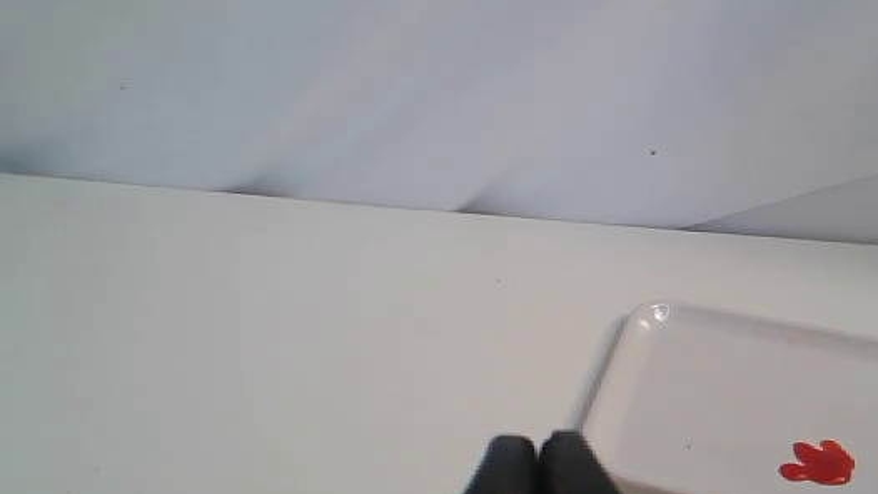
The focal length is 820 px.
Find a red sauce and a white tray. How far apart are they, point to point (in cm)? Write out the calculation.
Red sauce: at (828, 464), depth ≈ 42.2 cm
White tray: at (706, 401), depth ≈ 46.5 cm
Offset across the image ≈ 5.9 cm
Depth offset = 46.5 − 42.2 = 4.3 cm
Straight-line distance = √(offset across the image² + depth offset²) = √(5.9² + 4.3²) = 7.3 cm
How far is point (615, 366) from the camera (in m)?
0.491
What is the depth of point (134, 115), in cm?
65.1
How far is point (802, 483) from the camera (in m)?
0.409
